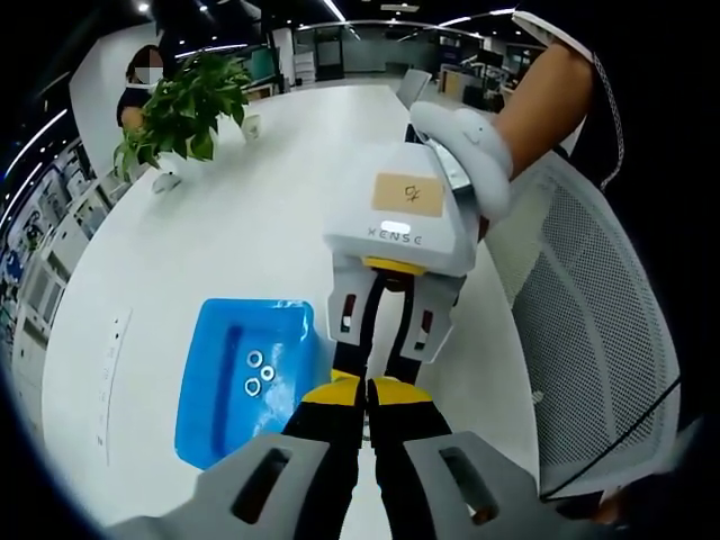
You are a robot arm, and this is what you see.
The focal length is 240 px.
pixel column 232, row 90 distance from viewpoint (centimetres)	34
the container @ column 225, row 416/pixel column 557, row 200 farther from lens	pixel column 557, row 200
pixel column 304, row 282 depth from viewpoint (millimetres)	279
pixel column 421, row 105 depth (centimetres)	8
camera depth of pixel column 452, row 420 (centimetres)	18
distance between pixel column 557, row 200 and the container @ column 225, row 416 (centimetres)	47
